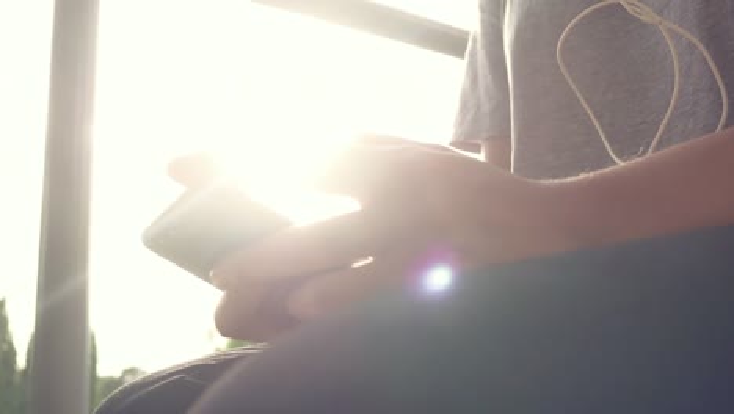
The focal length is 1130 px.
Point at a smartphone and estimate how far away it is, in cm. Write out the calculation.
Position in the image: (209, 228)
Endpoints: (145, 243), (281, 215)
Size in the image = √((281 - 145)² + (243 - 215)²) = 139 px
Physical size ≈ 7.5 cm
Distance = focal length · physical size / size in the image = 1130 · 7.5 / 139 = 61.0 cm
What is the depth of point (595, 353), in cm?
42.9
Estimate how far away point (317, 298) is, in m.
0.52
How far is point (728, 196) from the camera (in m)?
0.49
